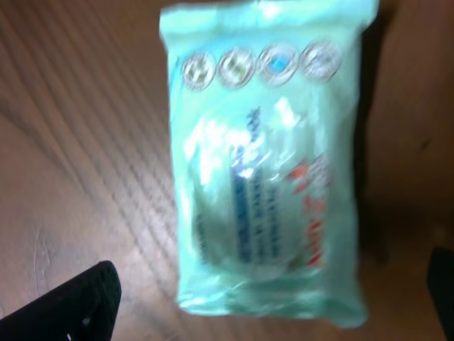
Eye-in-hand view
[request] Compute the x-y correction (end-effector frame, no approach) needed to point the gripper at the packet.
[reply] 1 mm to the left, 28 mm up
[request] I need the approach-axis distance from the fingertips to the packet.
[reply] 27 mm
